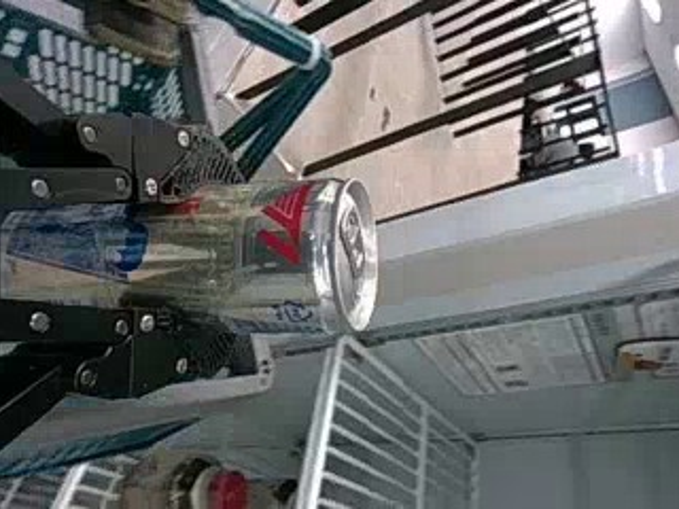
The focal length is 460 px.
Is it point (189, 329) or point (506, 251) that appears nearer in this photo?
point (189, 329)

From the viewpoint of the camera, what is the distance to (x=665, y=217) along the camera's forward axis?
9.45 inches

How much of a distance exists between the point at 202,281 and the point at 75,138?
5.5 centimetres

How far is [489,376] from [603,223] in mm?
223

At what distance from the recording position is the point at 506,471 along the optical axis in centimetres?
55.8

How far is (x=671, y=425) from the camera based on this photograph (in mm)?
452

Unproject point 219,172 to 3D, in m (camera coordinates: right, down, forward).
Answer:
(-0.043, -0.030, 0.172)

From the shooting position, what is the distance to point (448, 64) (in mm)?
2950

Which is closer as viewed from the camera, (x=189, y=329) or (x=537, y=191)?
(x=189, y=329)

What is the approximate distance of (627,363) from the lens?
1.193 feet

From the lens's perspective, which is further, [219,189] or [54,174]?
[219,189]

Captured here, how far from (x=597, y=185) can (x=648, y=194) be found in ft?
0.093

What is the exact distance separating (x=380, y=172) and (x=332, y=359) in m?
1.514

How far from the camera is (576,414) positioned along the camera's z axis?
47.1 centimetres

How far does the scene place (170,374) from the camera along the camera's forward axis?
14.7cm

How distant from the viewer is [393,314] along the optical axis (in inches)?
14.62

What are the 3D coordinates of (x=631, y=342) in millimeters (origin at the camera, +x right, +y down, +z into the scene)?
(230, 70, 341)
